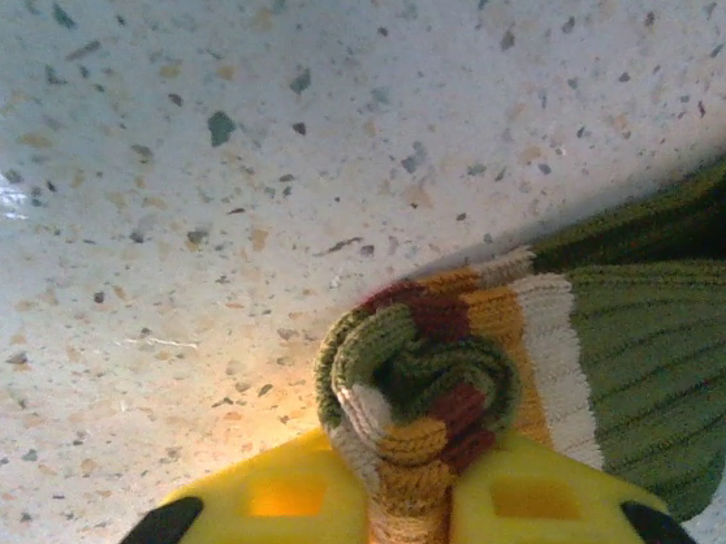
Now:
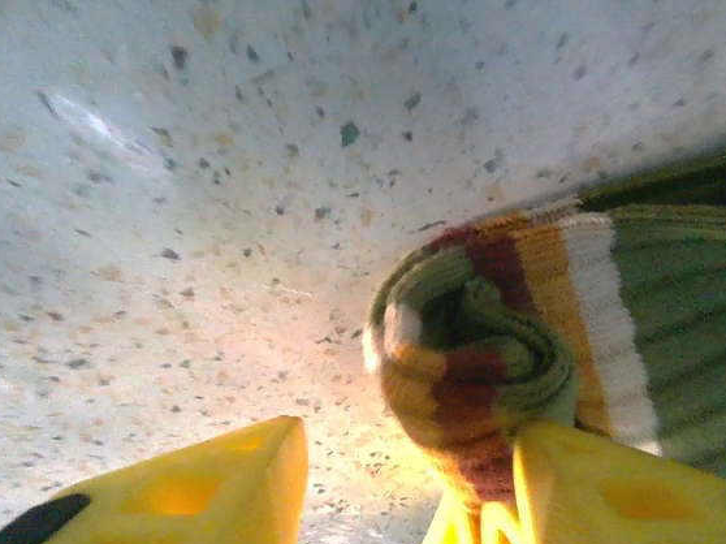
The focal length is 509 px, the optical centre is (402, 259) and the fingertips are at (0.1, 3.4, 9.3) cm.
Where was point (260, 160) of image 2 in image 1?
[99, 170]
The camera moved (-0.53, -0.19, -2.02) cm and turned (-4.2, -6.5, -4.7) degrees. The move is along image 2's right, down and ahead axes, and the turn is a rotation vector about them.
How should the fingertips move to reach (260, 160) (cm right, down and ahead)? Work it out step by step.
In image 1: (99, 170)
Lens distortion: small
Without the rotation = (99, 170) rotated by (4.2, 6.5, 4.7) degrees = (178, 116)
Disparity in x = 178 - 260 = -82 px
Pixels from centre = 178 - 402 = -224 px
Depth = (focal length * move right - pixels from centre * move ahead) / disparity = (509 * (-0.53) - (-224) * (-2.02)) / (-82) = (-269.77 - 452.48) / (-82) = -722.25 / (-82) = 8.8 cm
Right of the camera = (x - centre x) * depth / focal length = (260 - 402) * 8.8 / 509 = -2.5 cm
Down from the camera = (y - centre y) * depth / focal length = (160 - 259) * 8.8 / 509 = -1.7 cm
Offset = (right, down, depth) - fingertips = (-2.5, -1.7, 8.8) - (0.1, 3.4, 9.3) = (-2.6, -5.1, -0.5) cm
Between the fingers? no
